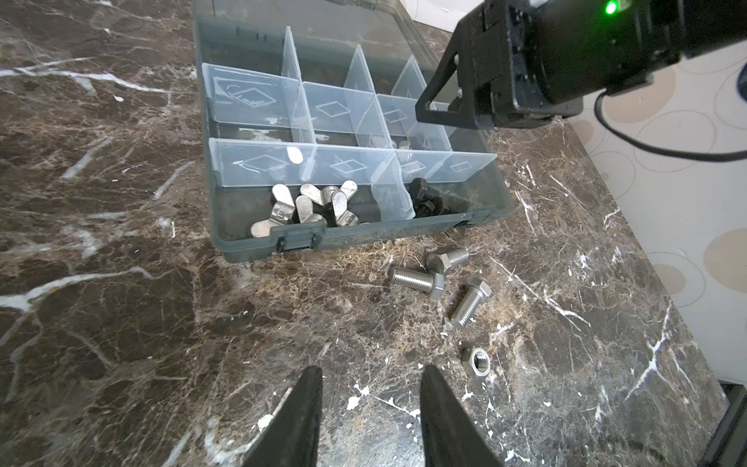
Operator: If something struck the grey translucent plastic organiser box seen at column 255, row 99 on its left as seen in the photo, would the grey translucent plastic organiser box seen at column 255, row 99 move toward the middle or the edge of the frame?
Robot: The middle.
Operator: Could the gripper sweep through the whole right half of the photo and hit the part of the grey translucent plastic organiser box seen at column 255, row 99?
Robot: No.
